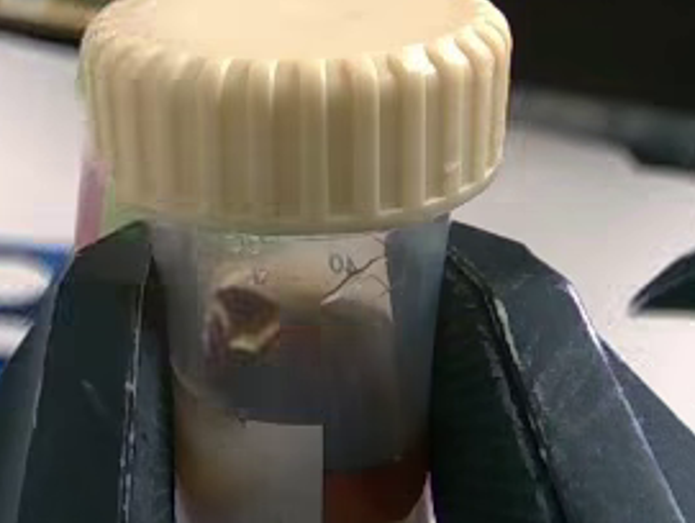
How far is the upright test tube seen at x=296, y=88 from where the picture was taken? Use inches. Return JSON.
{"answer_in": 2.5}
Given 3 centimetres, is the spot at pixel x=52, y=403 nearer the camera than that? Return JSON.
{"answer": false}
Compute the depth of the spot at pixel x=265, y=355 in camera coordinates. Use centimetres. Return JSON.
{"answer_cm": 7.7}
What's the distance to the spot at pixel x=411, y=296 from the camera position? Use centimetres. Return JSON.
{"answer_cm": 7.9}
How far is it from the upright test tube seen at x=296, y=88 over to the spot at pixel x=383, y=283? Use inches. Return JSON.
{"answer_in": 0.7}
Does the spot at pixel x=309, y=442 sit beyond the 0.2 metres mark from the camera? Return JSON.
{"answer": false}
